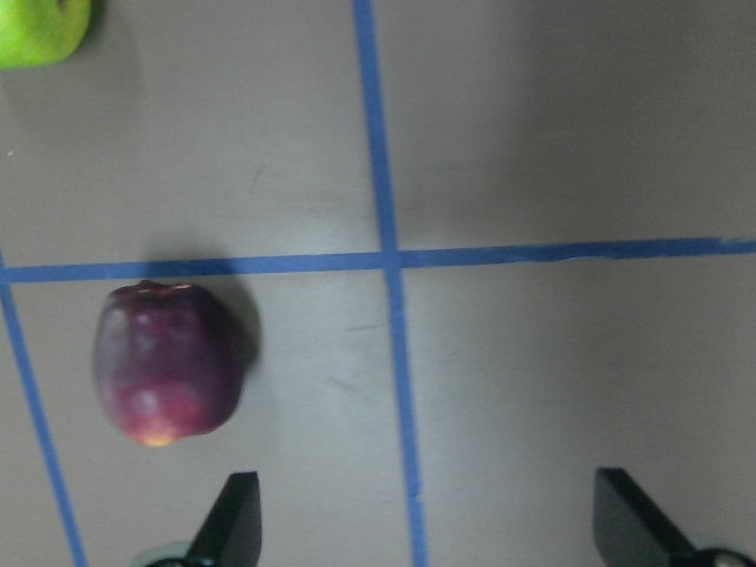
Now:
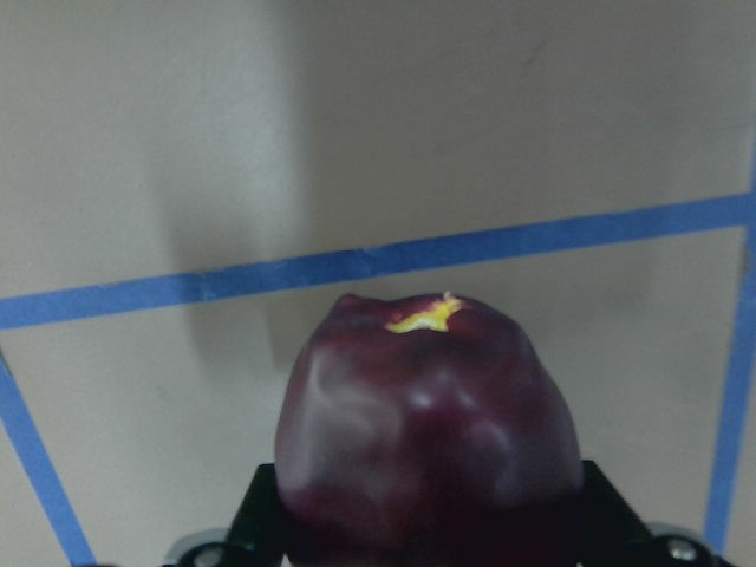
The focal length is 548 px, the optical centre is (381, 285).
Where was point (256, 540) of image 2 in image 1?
on the gripper
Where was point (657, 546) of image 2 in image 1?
on the gripper
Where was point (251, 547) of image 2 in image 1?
on the gripper
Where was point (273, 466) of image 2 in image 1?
on the gripper
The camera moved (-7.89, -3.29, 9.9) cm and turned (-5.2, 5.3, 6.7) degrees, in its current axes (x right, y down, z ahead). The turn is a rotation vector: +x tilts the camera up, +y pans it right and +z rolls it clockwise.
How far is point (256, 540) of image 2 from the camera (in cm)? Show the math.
In image 1: it moves with the camera, so can't triangulate
Depth by eye ≈ 11.7 cm
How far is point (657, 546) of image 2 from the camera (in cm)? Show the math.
In image 1: it moves with the camera, so can't triangulate
Depth by eye ≈ 10.6 cm
